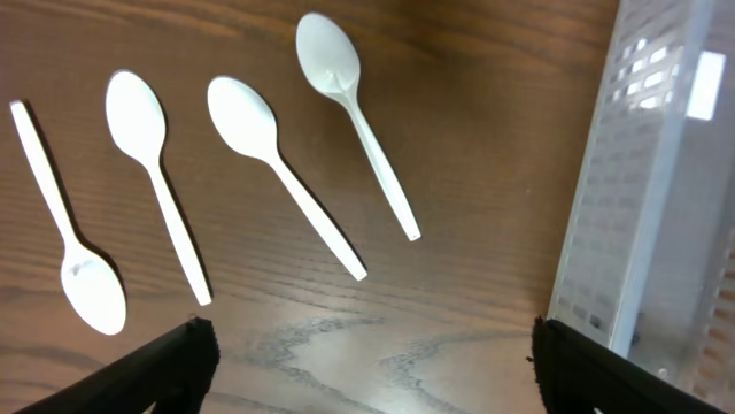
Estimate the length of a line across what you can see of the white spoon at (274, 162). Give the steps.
True size ≈ 16.8 cm
Edges: (215, 79), (358, 279)
Apparent size = √((358 - 215)² + (279 - 79)²) = 246 px
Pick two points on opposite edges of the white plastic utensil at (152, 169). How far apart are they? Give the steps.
True size ≈ 15.7 cm
Edges: (119, 70), (192, 289)
Apparent size = √((192 - 119)² + (289 - 70)²) = 231 px
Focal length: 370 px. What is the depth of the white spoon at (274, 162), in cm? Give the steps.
Distance from the camera = focal length × true size / apparent size = 370 × 16.8 / 246 = 25.3 cm
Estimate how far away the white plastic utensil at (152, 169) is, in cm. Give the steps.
Distance from the camera = focal length × true size / apparent size = 370 × 15.7 / 231 = 25.1 cm
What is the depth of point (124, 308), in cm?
25.8
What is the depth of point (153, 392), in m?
0.071
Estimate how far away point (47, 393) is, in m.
0.261
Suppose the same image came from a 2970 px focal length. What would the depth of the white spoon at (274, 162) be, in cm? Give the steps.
Distance from the camera = focal length × true size / apparent size = 2970 × 16.8 / 246 = 202.8 cm
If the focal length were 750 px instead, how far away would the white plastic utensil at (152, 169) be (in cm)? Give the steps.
Distance from the camera = focal length × true size / apparent size = 750 × 15.7 / 231 = 51.0 cm
